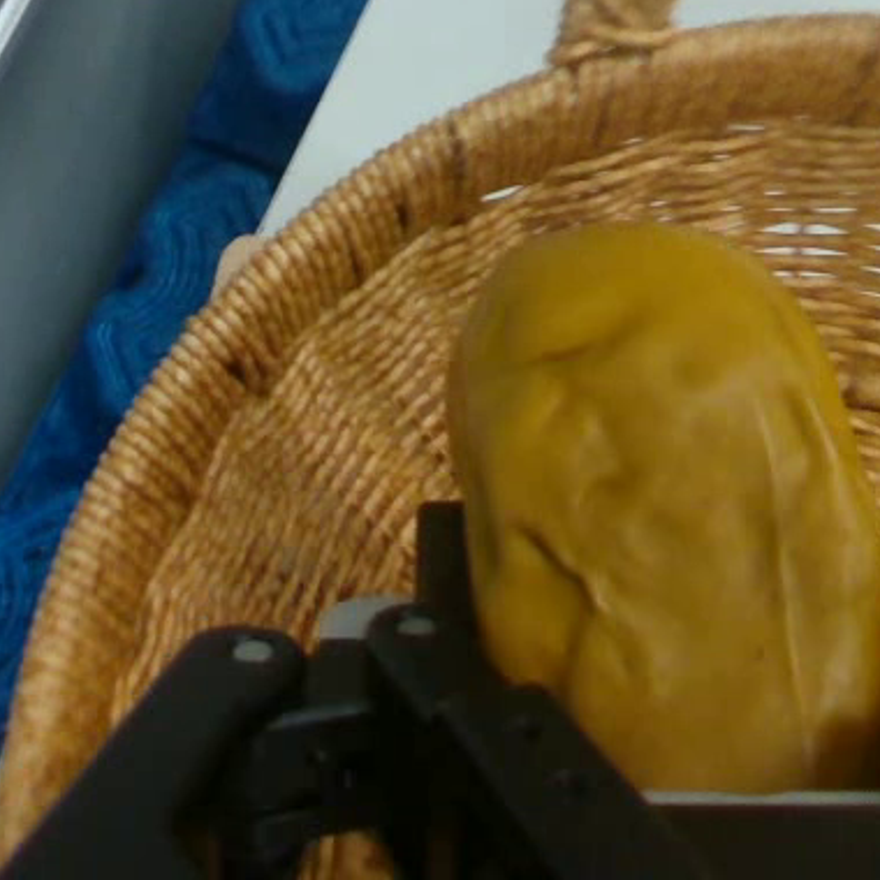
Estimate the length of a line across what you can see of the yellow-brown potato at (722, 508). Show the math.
Physical size: about 4.1 cm
Endpoints: (468, 549), (872, 485)
Apparent size = sqrt((872 - 468)^2 + (549 - 485)^2) = 409 px
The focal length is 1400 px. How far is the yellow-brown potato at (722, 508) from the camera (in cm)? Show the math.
Distance from the camera = focal length * physical size / apparent size = 1400 * 4.1 / 409 = 14.0 cm
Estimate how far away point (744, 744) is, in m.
0.130
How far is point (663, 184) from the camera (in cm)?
26.9
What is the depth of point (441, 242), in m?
0.262
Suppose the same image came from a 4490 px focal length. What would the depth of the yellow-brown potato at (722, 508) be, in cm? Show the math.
Distance from the camera = focal length * physical size / apparent size = 4490 * 4.1 / 409 = 45.0 cm
